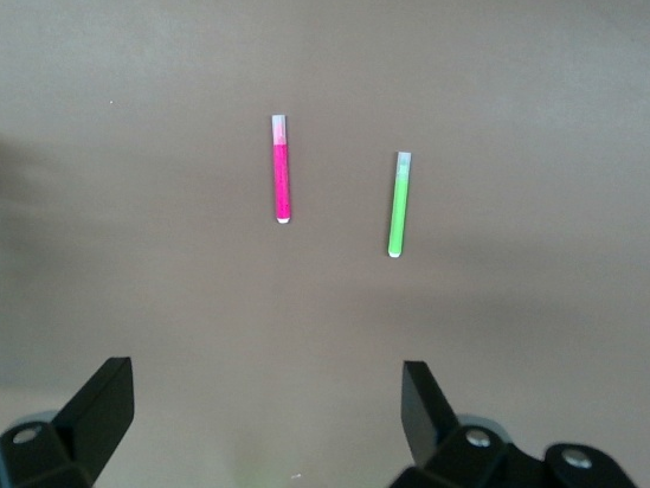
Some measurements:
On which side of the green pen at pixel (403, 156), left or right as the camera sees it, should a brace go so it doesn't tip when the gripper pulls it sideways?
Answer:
left
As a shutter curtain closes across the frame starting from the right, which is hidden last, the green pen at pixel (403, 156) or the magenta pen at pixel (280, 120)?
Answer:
the magenta pen
